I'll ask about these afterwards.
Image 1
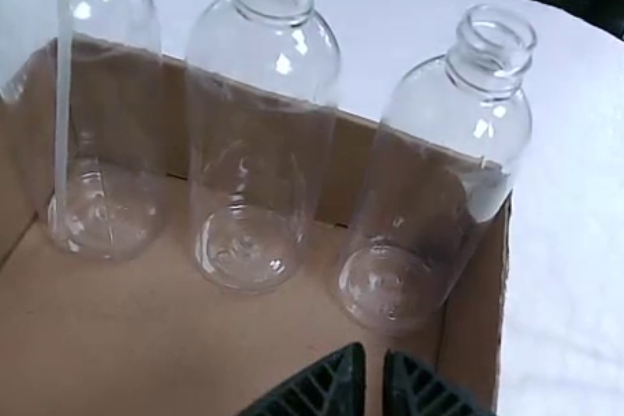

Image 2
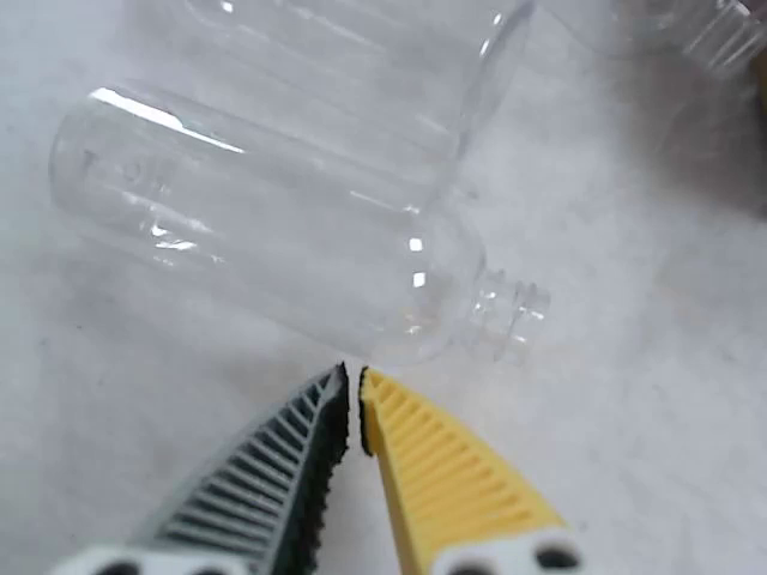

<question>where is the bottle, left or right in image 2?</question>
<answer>left</answer>
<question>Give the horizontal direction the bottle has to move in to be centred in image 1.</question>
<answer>left</answer>
